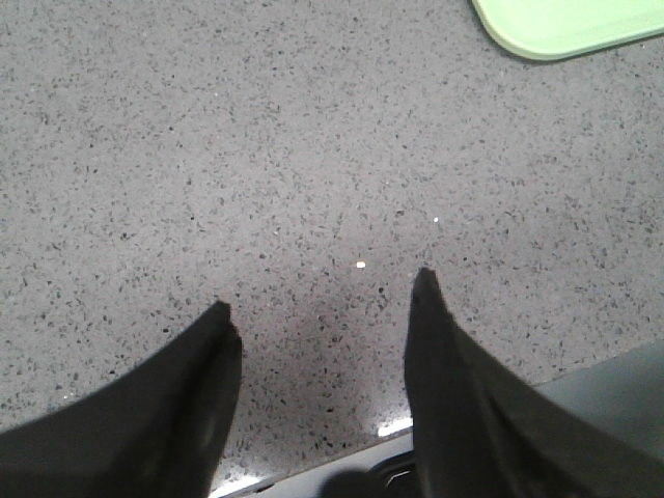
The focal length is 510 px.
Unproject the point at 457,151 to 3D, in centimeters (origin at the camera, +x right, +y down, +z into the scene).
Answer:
(6.6, -3.9, 27.0)

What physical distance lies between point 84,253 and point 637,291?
267 millimetres

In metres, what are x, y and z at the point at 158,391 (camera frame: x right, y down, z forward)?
(-0.027, 0.025, 0.079)

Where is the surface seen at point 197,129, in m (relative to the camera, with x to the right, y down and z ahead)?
(-0.072, -0.051, 0.270)

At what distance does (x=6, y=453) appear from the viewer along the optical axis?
62mm

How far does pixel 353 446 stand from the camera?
22.1cm

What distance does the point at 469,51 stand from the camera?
0.291 meters

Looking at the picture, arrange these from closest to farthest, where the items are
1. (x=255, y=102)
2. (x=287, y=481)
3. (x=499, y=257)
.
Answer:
1. (x=287, y=481)
2. (x=499, y=257)
3. (x=255, y=102)

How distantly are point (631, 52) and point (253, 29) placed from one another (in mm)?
217

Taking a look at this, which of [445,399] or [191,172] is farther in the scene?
[191,172]

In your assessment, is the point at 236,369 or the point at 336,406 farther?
the point at 336,406

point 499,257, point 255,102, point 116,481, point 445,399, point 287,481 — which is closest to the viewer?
point 116,481

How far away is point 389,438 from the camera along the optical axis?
0.222 meters

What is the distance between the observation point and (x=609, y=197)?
26.3 centimetres

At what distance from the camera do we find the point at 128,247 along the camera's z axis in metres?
0.248

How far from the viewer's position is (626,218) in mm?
260

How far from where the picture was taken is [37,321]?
235mm

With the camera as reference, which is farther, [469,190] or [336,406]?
[469,190]

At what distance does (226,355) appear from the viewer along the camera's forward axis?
105 mm

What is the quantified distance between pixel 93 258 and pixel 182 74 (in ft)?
0.361

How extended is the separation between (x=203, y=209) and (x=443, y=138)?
5.15 inches

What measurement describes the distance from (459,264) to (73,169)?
0.655 ft

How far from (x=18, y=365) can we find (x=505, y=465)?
0.753ft
